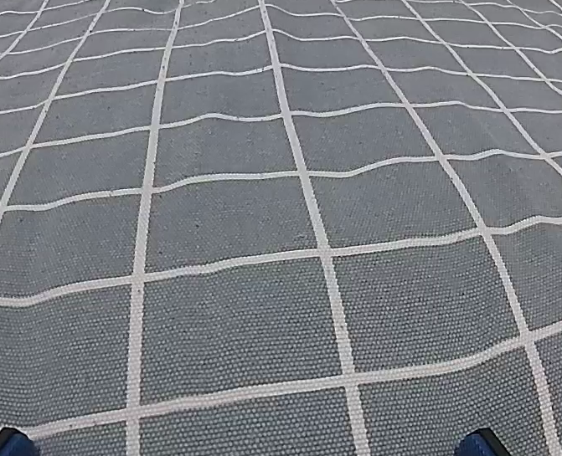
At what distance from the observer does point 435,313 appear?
0.133 m

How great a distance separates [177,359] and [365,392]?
0.149ft

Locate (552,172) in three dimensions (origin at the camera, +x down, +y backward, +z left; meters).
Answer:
(-0.024, -0.183, -0.105)

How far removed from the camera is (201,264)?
0.142 meters

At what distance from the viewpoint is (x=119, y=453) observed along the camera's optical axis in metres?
0.102

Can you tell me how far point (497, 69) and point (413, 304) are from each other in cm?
18.5

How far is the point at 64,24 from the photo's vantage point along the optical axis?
11.23 inches

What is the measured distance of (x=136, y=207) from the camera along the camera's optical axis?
158mm

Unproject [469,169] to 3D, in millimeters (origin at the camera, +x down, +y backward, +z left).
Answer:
(-22, -179, -68)

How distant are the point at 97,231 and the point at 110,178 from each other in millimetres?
26

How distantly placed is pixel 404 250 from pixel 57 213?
0.107 m

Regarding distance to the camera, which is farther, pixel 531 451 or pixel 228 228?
pixel 228 228

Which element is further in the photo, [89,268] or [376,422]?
[89,268]

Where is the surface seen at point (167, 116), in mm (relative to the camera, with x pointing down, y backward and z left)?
(-44, -198, 43)

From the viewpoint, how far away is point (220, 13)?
283mm

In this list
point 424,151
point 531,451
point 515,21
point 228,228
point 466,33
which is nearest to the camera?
point 531,451

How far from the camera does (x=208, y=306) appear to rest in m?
0.132

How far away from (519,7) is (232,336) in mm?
367

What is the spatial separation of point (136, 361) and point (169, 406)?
1.5 cm

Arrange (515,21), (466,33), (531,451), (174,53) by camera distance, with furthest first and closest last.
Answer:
(515,21) → (466,33) → (174,53) → (531,451)

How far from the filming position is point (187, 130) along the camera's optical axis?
19.0 cm

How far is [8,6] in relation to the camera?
32.4cm
